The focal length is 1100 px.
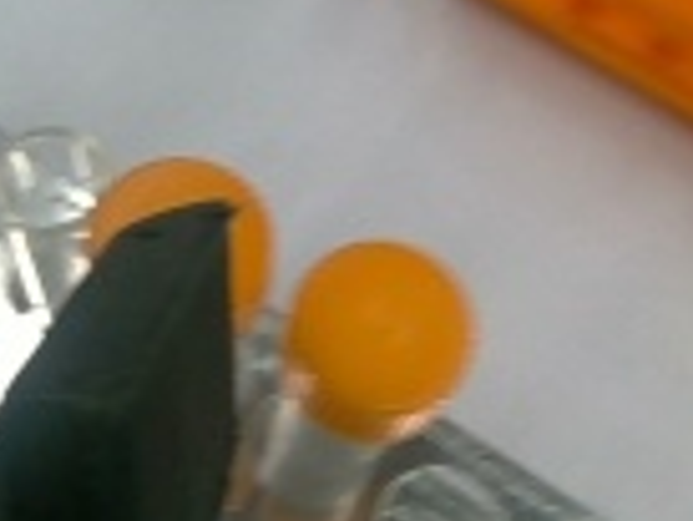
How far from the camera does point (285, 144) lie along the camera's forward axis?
274 mm

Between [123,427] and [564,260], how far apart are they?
210 millimetres

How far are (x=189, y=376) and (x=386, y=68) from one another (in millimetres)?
212

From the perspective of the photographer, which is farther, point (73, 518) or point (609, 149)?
point (609, 149)

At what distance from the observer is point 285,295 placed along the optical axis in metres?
0.258

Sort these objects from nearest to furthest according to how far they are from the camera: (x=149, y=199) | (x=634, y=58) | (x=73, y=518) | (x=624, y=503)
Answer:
(x=73, y=518) → (x=149, y=199) → (x=624, y=503) → (x=634, y=58)

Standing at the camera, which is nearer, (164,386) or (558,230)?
(164,386)

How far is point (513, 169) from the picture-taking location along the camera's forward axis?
27.7 cm

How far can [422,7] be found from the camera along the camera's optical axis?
29.4 cm

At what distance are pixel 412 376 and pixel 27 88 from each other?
7.26 inches

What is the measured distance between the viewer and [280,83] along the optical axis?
0.922ft

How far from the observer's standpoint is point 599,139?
282 millimetres

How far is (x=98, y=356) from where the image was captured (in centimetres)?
7.5

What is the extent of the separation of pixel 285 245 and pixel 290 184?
0.017m

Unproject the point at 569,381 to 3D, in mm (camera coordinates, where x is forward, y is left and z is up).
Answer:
(255, -52, -28)

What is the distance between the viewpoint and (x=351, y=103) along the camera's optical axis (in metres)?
0.280

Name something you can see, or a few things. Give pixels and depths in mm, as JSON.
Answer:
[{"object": "orange-capped tube", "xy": [371, 366], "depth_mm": 121}]

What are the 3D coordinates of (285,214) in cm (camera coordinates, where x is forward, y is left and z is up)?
(26.7, 1.4, 1.1)
